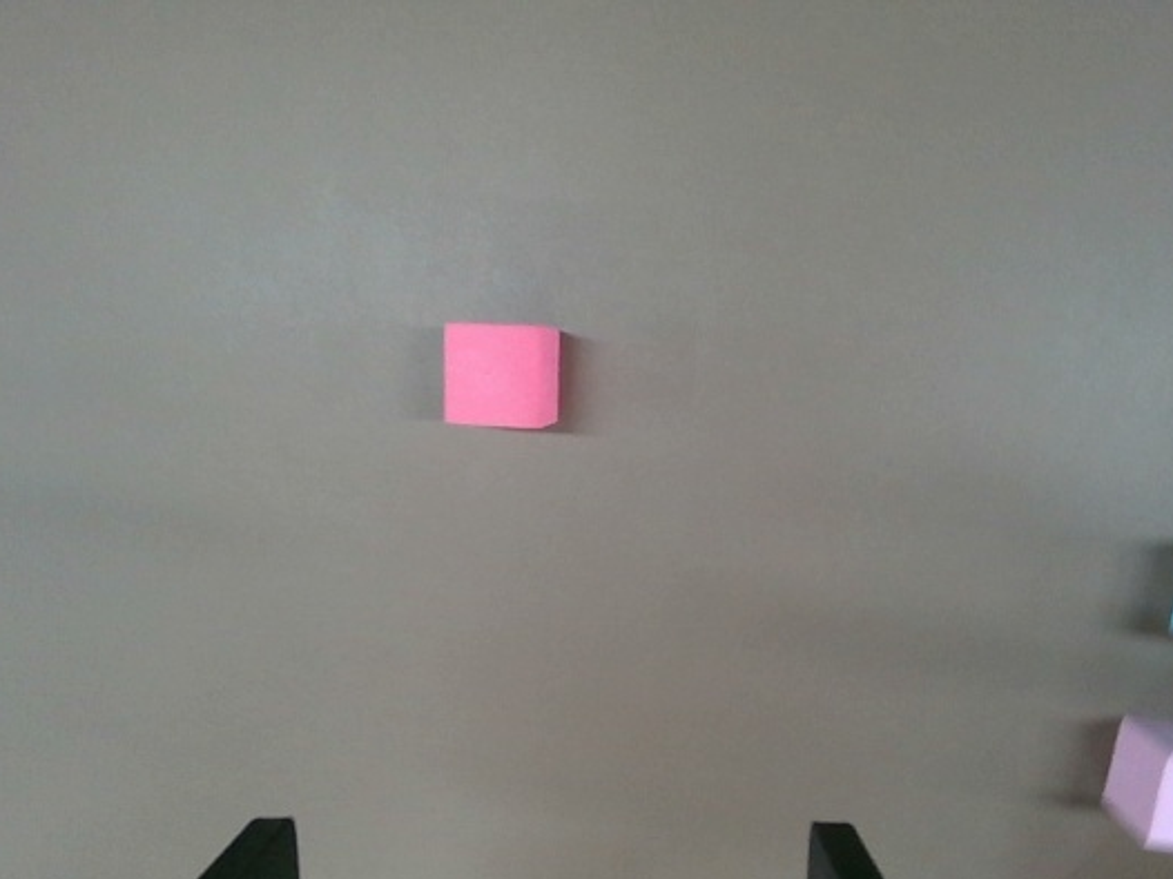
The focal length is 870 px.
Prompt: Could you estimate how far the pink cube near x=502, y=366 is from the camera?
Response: 51.5 centimeters.

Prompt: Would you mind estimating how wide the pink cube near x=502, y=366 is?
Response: 6.9 centimeters.

